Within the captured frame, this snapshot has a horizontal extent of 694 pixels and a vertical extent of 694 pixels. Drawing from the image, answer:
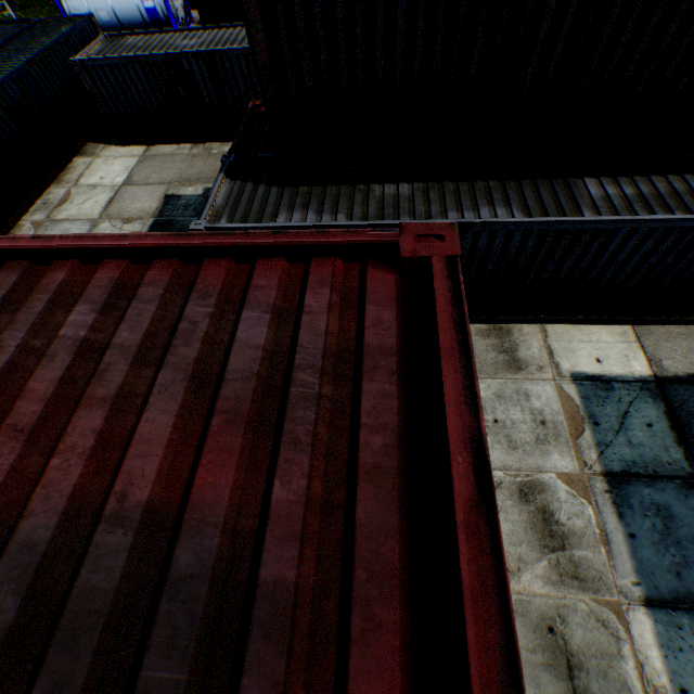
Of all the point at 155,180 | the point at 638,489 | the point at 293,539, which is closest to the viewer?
the point at 293,539

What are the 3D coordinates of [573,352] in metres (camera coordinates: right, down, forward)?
(5.22, 0.14, 8.01)

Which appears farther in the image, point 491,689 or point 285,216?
point 285,216

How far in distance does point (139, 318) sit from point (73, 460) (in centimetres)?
69

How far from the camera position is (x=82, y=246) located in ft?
6.23

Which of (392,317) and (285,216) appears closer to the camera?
(392,317)

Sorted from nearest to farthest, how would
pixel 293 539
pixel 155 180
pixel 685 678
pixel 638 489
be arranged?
pixel 293 539
pixel 685 678
pixel 638 489
pixel 155 180

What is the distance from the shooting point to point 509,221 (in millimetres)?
6156

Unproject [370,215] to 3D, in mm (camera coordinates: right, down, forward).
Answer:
(450, -2541, 6691)

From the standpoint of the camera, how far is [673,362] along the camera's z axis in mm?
7699

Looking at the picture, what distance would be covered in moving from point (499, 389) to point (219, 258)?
719cm

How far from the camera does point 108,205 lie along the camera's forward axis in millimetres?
12594

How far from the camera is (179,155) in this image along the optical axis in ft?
46.4

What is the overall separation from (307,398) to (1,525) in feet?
3.88

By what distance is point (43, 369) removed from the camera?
1589 mm

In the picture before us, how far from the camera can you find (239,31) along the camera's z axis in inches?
512

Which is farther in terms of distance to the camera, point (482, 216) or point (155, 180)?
point (155, 180)

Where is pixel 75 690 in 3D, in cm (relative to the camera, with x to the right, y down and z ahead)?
(-77, 97, 98)

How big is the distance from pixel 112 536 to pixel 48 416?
65 centimetres

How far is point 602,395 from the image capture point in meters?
7.42

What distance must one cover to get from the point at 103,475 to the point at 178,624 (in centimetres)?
61

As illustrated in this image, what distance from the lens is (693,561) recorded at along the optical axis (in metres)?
5.78

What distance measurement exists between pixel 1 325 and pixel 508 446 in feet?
24.7
